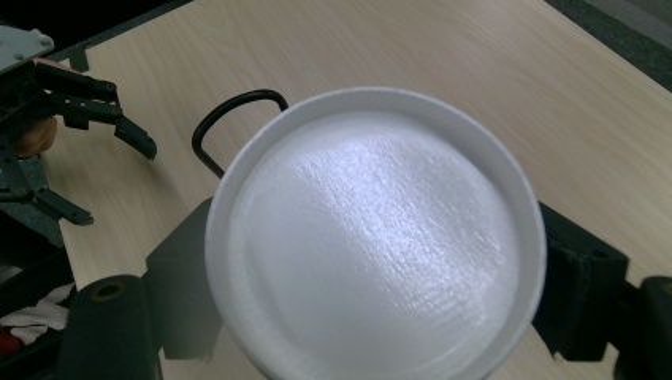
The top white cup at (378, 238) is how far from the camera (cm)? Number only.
7.3
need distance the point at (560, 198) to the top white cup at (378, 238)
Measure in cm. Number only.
31.7
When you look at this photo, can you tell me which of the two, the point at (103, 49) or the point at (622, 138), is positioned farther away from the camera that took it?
point at (103, 49)
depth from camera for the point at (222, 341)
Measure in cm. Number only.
28.7
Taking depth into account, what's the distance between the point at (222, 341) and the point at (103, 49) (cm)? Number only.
39.5
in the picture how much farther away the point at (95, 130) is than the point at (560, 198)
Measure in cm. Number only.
6.6
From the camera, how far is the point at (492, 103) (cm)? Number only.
36.5
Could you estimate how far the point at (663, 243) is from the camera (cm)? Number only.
29.7
